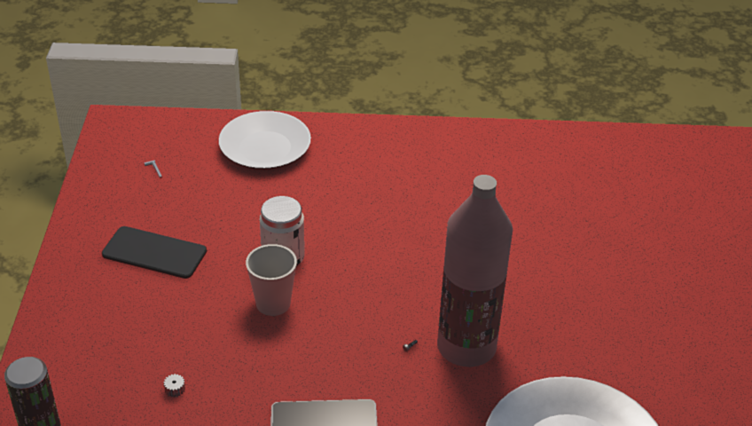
[INFO] the phone seen at (154,252)/the point at (657,62) farther from lens: the point at (657,62)
[INFO] depth excess of the plate seen at (264,139) over the gear seen at (174,385): 44 cm
[INFO] d(the plate seen at (264,139), the phone seen at (154,252)): 33 cm
[INFO] the jar seen at (283,224) depth from viewpoint: 175 cm
[INFO] the point at (470,311) or the point at (105,209) in front: the point at (470,311)
[INFO] more remote of the point at (287,107) and the point at (290,131): the point at (287,107)
[INFO] lens-to-point at (471,280) distance: 157 cm
